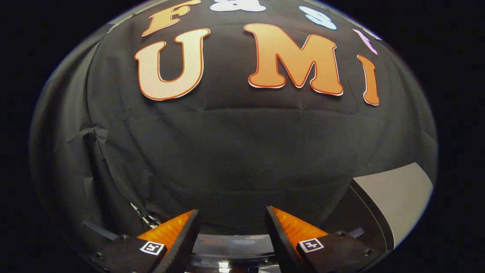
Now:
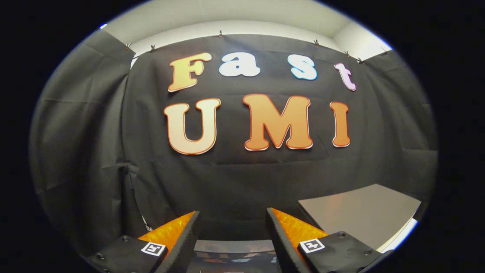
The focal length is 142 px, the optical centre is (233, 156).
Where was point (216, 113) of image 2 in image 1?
[203, 43]
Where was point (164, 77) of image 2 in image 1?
[141, 25]
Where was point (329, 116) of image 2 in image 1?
[358, 67]
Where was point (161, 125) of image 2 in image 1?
[131, 73]
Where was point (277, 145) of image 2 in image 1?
[298, 84]
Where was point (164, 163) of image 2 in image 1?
[137, 119]
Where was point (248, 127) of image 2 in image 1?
[252, 57]
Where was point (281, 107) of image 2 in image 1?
[300, 41]
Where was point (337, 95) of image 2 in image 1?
[362, 52]
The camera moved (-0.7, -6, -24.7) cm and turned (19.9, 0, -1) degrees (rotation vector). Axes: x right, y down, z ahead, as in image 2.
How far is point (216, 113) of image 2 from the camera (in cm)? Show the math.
Same point in image 1: (203, 43)
Lens distortion: too large to triangulate
Depth by eye ≈ 71.4 cm
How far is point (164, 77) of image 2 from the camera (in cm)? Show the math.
Same point in image 1: (141, 25)
Lens distortion: too large to triangulate
Depth by eye ≈ 71.9 cm
